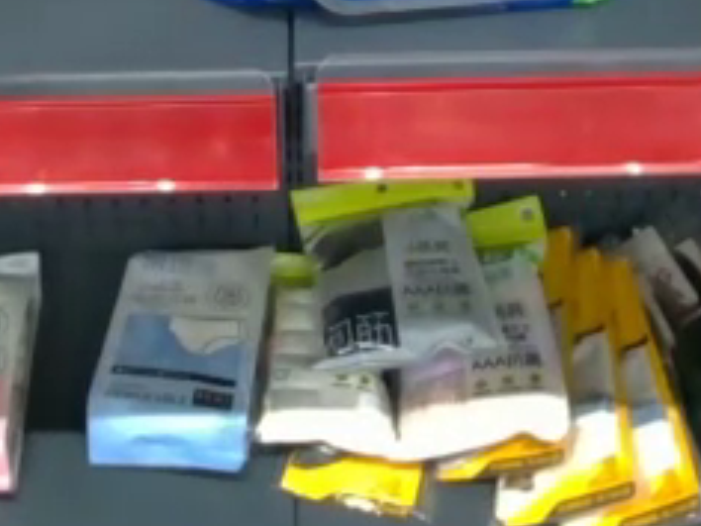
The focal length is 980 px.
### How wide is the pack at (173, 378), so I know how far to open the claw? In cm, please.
11.8

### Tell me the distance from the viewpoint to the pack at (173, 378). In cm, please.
73.5

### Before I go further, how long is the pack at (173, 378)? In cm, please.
17.5

